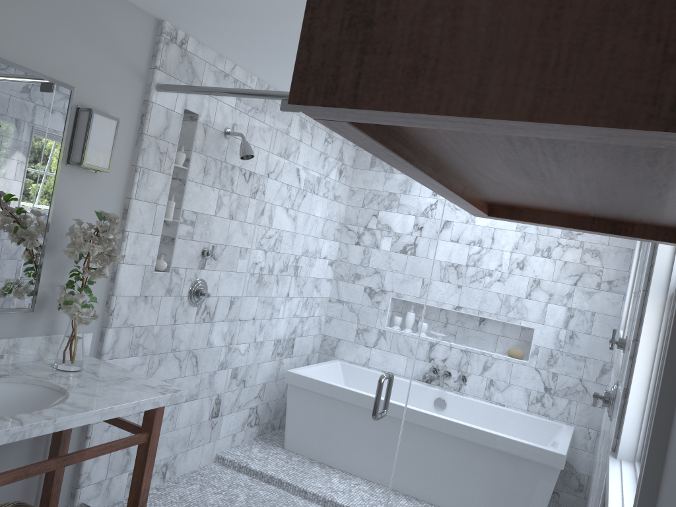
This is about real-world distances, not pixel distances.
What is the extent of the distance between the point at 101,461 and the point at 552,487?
383 centimetres

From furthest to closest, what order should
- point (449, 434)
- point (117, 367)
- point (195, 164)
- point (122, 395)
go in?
point (195, 164)
point (449, 434)
point (117, 367)
point (122, 395)

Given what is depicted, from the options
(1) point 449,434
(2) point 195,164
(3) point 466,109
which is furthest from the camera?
(2) point 195,164

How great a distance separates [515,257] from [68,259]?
5.00m

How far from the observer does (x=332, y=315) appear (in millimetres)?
6510

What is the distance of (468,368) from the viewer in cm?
593

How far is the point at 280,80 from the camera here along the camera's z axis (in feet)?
11.7

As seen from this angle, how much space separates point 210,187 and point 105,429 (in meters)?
2.57

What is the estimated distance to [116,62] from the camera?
270cm

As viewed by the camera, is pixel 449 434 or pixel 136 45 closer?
pixel 136 45

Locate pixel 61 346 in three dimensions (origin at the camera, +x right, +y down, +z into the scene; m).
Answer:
(-1.18, 0.40, 2.51)

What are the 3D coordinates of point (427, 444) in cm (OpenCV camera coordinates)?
(76, 162, 497)

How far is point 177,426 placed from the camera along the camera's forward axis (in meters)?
5.10

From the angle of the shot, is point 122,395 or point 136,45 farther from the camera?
point 136,45

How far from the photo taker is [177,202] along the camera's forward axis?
238 inches

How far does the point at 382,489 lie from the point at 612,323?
3.07m

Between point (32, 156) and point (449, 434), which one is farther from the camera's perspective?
point (449, 434)

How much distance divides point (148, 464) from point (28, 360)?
27.3 inches

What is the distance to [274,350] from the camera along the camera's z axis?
5833mm

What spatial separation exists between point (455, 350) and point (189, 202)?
3134 millimetres

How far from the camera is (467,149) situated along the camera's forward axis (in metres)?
0.56

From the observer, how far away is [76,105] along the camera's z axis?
2.55m

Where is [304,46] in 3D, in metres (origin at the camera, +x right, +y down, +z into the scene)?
(-0.02, -0.15, 0.42)
